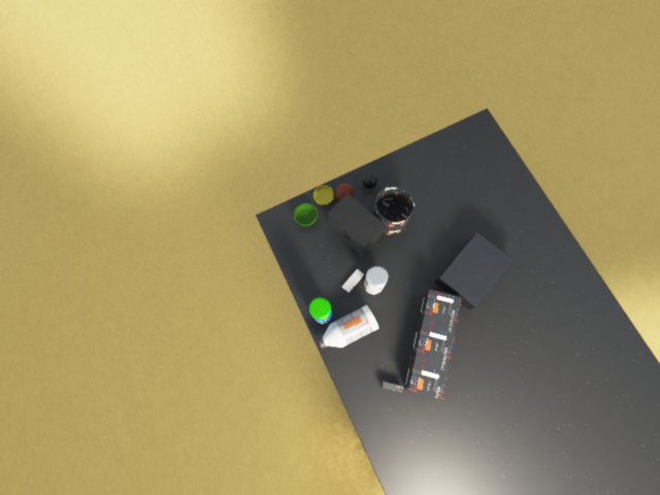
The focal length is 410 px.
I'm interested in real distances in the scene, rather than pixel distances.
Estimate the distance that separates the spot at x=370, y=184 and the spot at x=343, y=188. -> 81 mm
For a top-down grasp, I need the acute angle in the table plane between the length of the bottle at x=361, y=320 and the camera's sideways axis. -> 27°
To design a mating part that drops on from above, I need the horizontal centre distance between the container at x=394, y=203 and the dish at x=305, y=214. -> 244 mm
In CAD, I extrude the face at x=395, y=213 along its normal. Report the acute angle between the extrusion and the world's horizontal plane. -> 90°
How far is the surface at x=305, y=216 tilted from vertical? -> 89°
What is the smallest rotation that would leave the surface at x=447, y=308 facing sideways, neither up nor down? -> 90°
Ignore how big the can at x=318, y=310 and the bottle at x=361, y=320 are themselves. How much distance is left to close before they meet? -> 11 mm
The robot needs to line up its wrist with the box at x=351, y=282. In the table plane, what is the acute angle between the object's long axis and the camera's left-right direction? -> 49°
